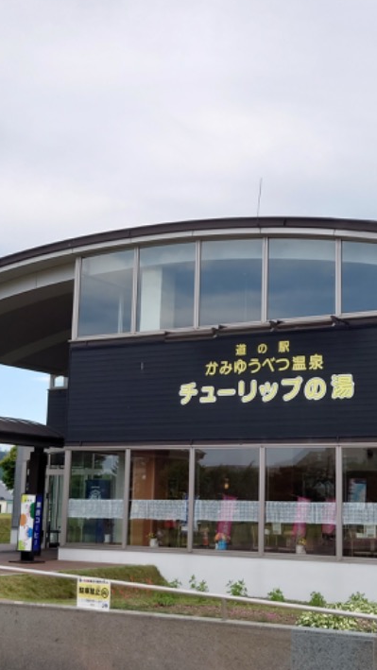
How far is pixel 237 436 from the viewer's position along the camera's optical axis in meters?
19.6

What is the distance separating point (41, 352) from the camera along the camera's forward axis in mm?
29783

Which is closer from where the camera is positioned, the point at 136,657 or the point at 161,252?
the point at 136,657

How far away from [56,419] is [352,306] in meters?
12.8

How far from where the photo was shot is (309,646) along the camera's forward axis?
8399 mm

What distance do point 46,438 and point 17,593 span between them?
780 centimetres

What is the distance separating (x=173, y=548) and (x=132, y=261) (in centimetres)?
641

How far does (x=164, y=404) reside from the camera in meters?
20.6

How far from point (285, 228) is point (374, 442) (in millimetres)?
4723

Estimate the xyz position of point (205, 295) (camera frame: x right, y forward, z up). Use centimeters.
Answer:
(37, 2076, 85)

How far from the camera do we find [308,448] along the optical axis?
18.8 metres

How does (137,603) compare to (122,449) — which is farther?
(122,449)

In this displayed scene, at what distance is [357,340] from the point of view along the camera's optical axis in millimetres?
18604

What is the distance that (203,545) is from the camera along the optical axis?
19.6 metres

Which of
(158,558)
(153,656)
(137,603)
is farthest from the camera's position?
(158,558)

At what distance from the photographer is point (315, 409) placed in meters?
18.8

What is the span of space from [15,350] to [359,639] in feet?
72.3

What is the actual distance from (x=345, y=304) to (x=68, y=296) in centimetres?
825

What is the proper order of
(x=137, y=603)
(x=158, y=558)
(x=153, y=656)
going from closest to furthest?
1. (x=153, y=656)
2. (x=137, y=603)
3. (x=158, y=558)

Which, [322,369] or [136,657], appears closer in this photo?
[136,657]

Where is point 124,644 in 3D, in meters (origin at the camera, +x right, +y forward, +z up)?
(-0.63, 9.57, -3.04)

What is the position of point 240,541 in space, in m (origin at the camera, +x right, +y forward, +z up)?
(1.03, 19.20, -4.10)

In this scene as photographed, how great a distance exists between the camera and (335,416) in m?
18.5
